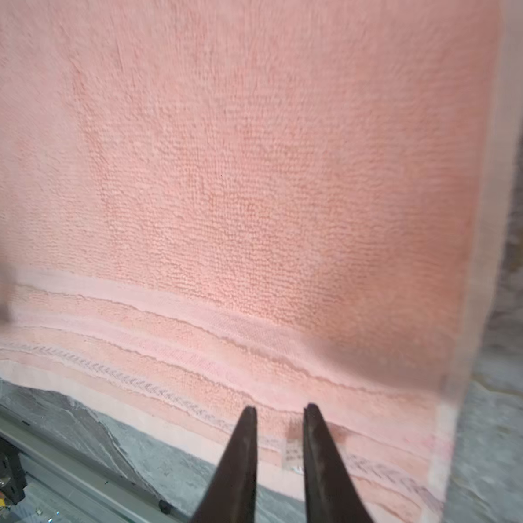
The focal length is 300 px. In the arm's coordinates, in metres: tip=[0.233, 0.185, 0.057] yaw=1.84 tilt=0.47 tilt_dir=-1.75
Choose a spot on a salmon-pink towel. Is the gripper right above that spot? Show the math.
Salmon-pink towel: at (228, 173)
Where the gripper would land: (317, 351)
Error right in the picture: about -0.036 m
Error up in the picture: about 0.072 m
Picture right, in the arm's axes = (cos(yaw), sin(yaw)) = (cos(1.84), sin(1.84)) = (-0.266, 0.964)
Picture up, in the arm's axes = (-sin(yaw), cos(yaw)) = (-0.964, -0.266)
Move = error right * picture right + error up * picture up = -0.036 * (-0.266, 0.964) + 0.072 * (-0.964, -0.266) = (-0.060, -0.054) m
New position = tip + move = (0.233, 0.185) + (-0.060, -0.054) = (0.173, 0.131) m
Length of the move = sqrt((-0.060)^2 + (-0.054)^2) = 0.081 m
Lined up (within 0.02 m)? 0.081 >= 0.02, so no
